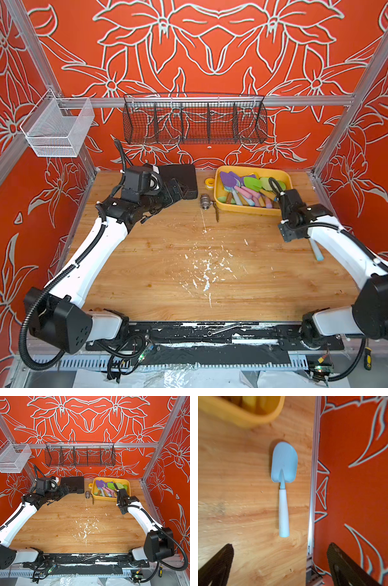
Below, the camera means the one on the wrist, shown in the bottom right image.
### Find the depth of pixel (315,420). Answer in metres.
~0.351 metres

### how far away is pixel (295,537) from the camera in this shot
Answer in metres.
~0.304 metres

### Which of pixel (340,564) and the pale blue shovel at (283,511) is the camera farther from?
The pale blue shovel at (283,511)

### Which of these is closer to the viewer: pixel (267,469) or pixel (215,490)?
Pixel (215,490)

